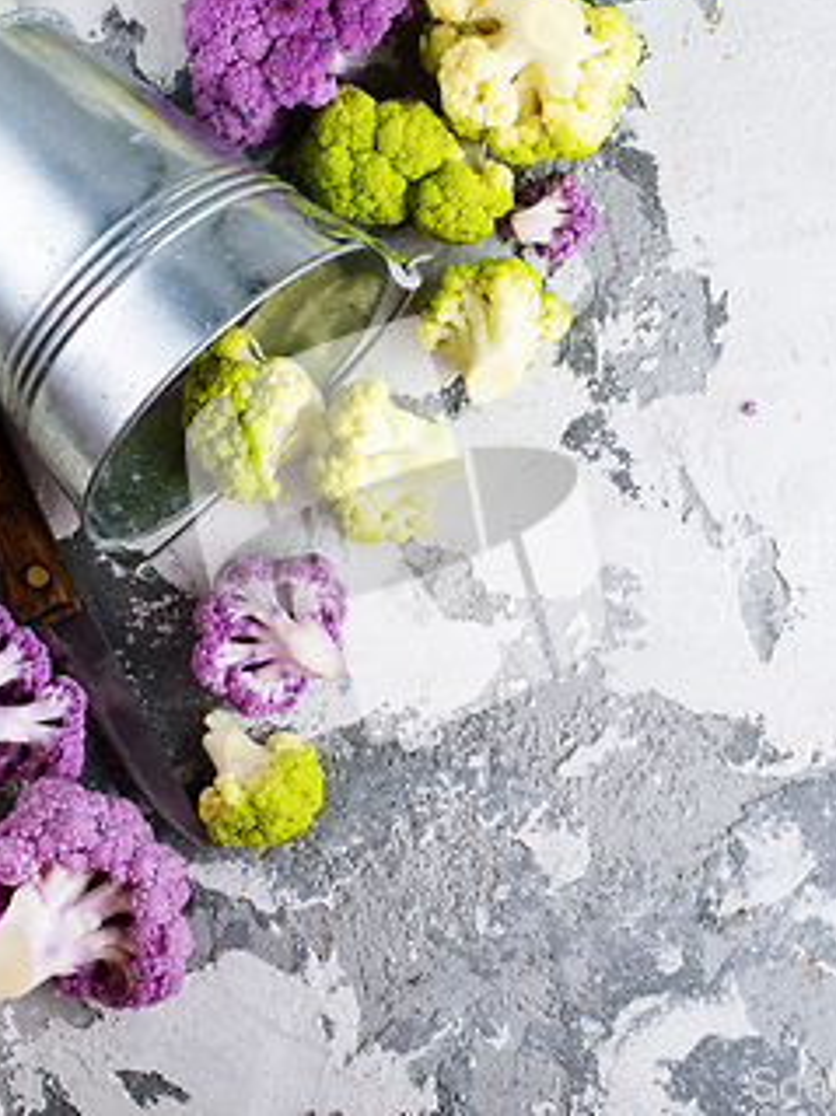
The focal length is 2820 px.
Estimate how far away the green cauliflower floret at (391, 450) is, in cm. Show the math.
Edges: (310, 433), (430, 516)
Physical size ≈ 4.7 cm
Apparent size = √((430 - 310)² + (516 - 433)²) = 146 px
Depth = focal length · physical size / apparent size = 2820 · 4.7 / 146 = 90.8 cm
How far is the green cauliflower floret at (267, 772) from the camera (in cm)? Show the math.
Edges: (223, 710), (224, 847)
Physical size ≈ 4.4 cm
Apparent size = √((224 - 223)² + (847 - 710)²) = 137 px
Depth = focal length · physical size / apparent size = 2820 · 4.4 / 137 = 90.6 cm
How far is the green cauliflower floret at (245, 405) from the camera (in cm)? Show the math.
Edges: (288, 357), (216, 491)
Physical size ≈ 4.9 cm
Apparent size = √((288 - 216)² + (491 - 357)²) = 152 px
Depth = focal length · physical size / apparent size = 2820 · 4.9 / 152 = 90.9 cm
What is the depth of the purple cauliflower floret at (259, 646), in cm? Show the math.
Edges: (264, 556), (264, 718)
Physical size ≈ 5.3 cm
Apparent size = 718 - 556 = 162 px
Depth = focal length · physical size / apparent size = 2820 · 5.3 / 162 = 92.3 cm
